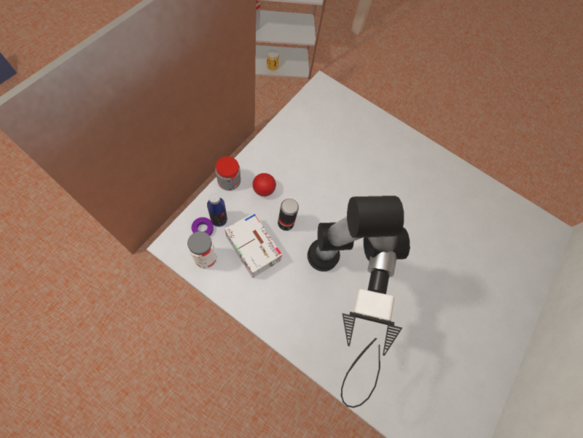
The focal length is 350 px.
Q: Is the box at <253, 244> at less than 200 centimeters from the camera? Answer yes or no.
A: Yes.
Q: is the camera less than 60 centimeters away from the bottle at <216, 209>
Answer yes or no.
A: No.
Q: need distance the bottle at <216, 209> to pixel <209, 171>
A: About 95.7 centimeters.
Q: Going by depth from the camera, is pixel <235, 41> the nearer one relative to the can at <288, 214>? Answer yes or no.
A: No.
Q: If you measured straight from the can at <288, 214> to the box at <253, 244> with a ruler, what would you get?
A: About 13.7 centimeters.
